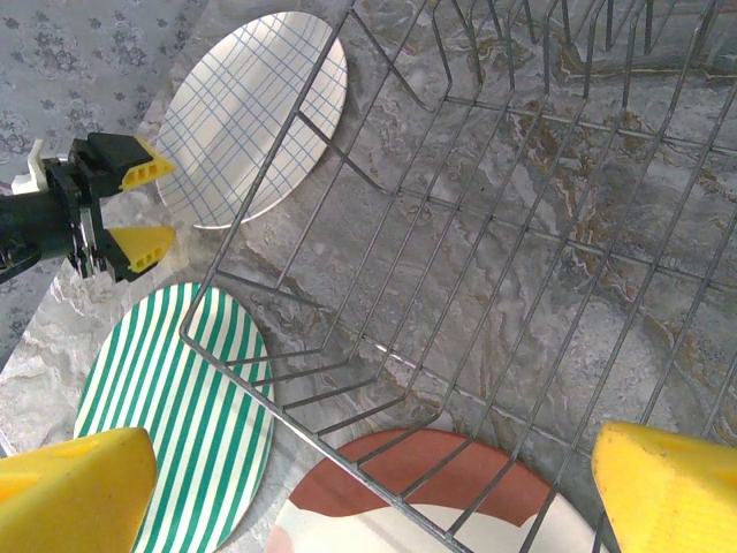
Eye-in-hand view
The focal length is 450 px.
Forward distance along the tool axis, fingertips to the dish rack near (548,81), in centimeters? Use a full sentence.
Measured along the approach axis, the fingertips are short of the dish rack near (548,81) by 28.3 cm.
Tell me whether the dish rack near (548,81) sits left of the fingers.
No
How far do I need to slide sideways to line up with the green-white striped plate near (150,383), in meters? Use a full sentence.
Relative to the jaws, the side-to-side position of the green-white striped plate near (150,383) is 0.213 m left.
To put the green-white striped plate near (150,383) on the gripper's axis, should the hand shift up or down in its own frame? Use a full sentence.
In the gripper frame, pointing straight at the green-white striped plate near (150,383) requires the gripper to move down.
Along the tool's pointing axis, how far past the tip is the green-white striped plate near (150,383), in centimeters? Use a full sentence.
Measured along the approach axis, the fingertips are short of the green-white striped plate near (150,383) by 28.0 cm.
